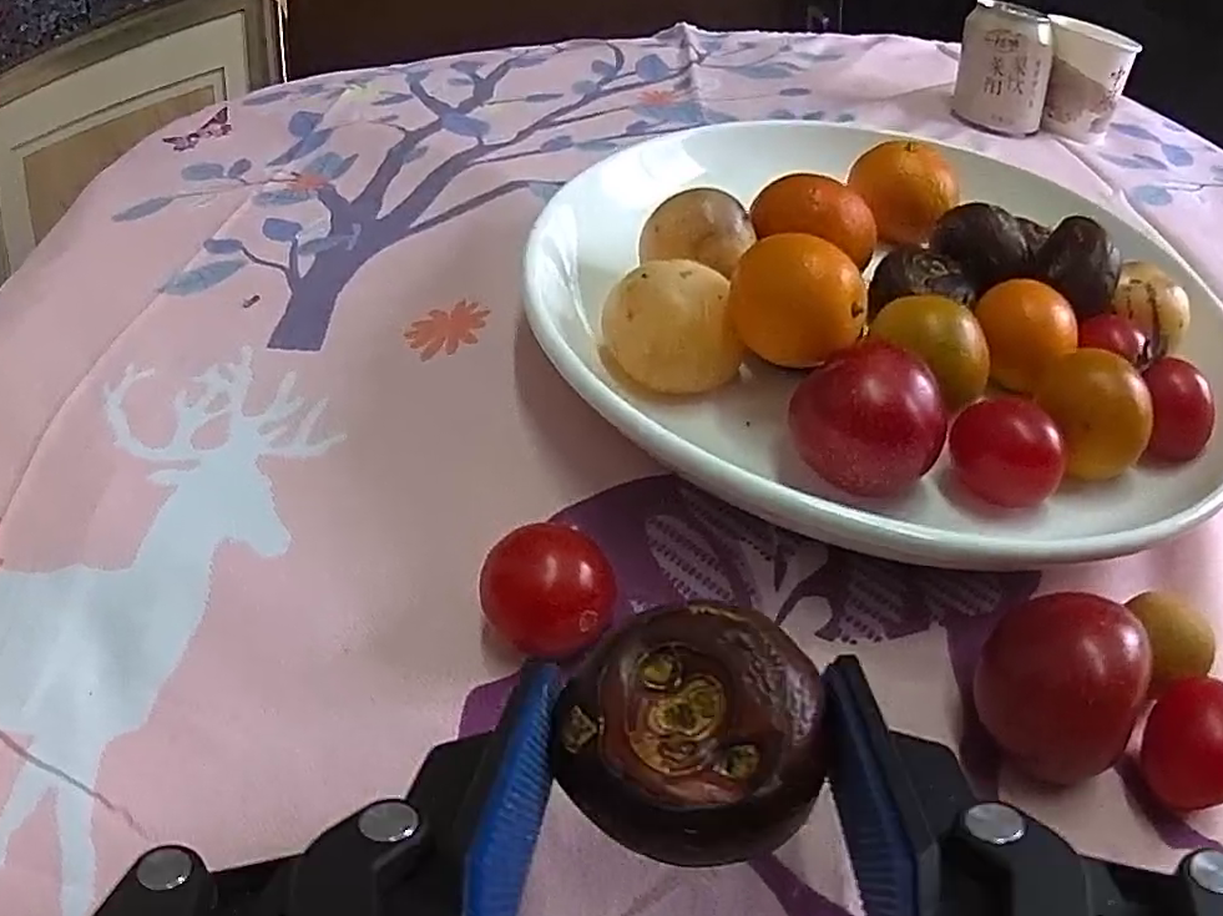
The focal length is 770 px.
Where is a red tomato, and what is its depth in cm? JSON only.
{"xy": [544, 582], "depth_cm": 16.0}
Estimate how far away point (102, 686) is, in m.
0.151
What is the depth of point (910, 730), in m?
0.161
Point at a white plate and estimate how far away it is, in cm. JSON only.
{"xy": [577, 228], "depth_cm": 25.5}
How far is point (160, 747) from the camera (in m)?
0.142
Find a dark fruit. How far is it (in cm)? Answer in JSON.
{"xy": [688, 728], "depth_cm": 10.5}
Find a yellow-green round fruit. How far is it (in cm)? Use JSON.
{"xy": [1181, 633], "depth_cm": 15.2}
